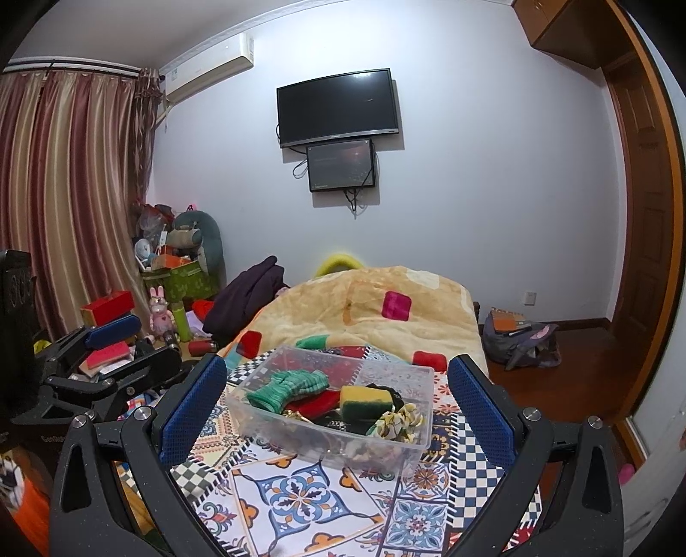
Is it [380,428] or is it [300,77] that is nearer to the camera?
[380,428]

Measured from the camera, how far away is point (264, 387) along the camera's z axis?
330 millimetres

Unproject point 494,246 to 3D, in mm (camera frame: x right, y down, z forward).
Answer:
(971, -230, 1398)

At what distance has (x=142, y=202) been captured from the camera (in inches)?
68.74

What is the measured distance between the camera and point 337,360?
41.9cm

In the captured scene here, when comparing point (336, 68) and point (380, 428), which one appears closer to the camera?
point (380, 428)

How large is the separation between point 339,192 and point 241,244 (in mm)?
804

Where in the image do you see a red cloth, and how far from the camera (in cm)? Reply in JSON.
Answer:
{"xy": [315, 403], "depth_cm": 32.0}

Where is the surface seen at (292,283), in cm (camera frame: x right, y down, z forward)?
(-29.6, -0.3, 183.0)

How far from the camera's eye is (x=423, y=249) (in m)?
1.528

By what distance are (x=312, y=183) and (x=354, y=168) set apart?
0.264 meters

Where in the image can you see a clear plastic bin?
(257, 422)

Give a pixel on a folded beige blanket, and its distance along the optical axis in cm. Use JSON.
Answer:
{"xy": [386, 309], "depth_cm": 78.5}

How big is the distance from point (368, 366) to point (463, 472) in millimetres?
222

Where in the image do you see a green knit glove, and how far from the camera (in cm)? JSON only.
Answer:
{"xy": [285, 386], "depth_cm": 33.3}

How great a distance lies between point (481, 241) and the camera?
4.641 ft

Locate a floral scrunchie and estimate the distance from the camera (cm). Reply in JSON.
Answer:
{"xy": [397, 422], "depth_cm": 27.1}

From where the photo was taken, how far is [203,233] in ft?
5.646

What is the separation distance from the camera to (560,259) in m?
1.277

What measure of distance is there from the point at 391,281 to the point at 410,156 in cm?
94.2

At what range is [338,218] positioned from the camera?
1603 mm

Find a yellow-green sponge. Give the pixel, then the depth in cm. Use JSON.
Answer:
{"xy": [365, 401], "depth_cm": 29.2}
